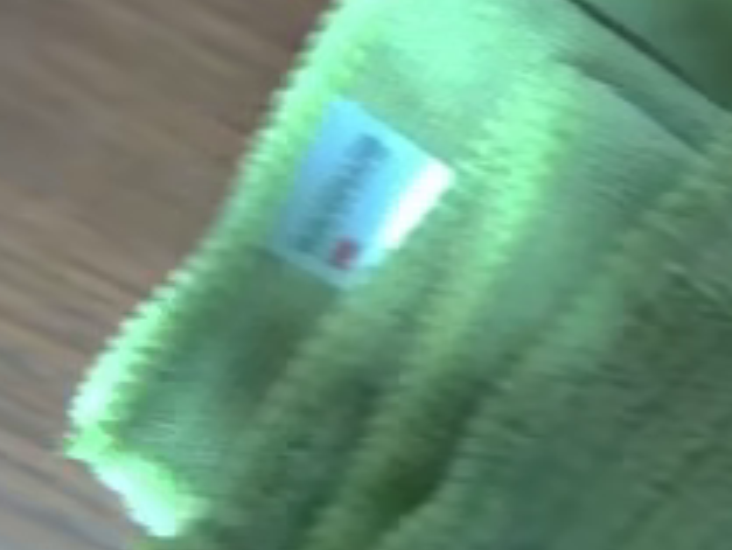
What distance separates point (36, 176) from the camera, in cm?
19.4 centimetres

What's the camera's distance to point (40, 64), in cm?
19.8 centimetres

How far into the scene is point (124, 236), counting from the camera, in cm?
19.3 centimetres

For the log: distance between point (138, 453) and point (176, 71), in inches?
3.0 inches

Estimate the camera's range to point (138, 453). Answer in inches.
5.7 inches

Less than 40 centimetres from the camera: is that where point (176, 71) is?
Yes

